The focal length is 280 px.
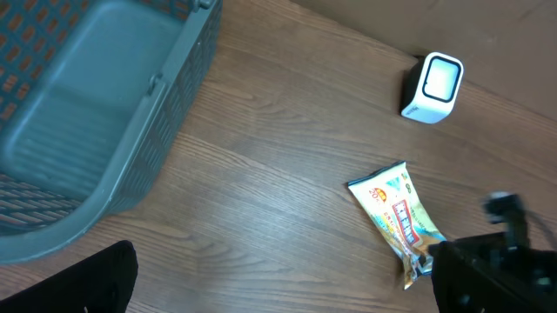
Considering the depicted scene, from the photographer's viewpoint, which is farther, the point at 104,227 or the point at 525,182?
the point at 525,182

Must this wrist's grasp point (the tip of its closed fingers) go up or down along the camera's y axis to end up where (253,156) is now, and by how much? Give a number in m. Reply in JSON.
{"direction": "up", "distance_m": 0.036}

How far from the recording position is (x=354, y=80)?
617mm

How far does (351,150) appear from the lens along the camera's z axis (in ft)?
1.889

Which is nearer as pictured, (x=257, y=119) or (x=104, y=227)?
(x=104, y=227)

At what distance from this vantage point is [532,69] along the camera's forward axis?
23.50 inches

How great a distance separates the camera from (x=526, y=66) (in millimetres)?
593

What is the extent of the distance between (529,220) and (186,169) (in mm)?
745

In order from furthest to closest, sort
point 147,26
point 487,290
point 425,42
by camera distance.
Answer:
1. point 425,42
2. point 147,26
3. point 487,290

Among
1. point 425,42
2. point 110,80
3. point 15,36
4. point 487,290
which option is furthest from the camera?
point 425,42

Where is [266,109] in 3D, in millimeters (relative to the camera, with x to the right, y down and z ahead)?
(-26, -95, 559)

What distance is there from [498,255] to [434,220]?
8.50 inches

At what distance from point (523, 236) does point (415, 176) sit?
0.229 metres

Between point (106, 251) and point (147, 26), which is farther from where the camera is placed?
point (147, 26)

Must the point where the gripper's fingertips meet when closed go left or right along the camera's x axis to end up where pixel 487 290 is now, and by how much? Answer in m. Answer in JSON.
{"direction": "right", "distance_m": 0.048}

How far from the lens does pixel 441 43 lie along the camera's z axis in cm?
61.0

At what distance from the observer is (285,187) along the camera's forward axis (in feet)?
1.740

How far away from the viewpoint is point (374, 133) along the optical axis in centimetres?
59.6

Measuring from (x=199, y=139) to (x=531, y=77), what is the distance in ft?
2.369

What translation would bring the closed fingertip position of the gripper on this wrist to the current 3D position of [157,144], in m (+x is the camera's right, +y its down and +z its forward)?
(-0.142, -0.048, 0.236)

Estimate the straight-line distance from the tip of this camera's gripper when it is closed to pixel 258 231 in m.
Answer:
0.420

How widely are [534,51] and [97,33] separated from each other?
32.98 inches

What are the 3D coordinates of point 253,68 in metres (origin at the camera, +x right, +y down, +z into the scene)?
(-0.053, -0.181, 0.574)

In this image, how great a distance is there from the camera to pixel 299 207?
20.75 inches

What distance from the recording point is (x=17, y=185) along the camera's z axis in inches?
15.34

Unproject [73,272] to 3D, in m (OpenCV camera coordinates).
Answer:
(-0.052, 0.029, 0.071)
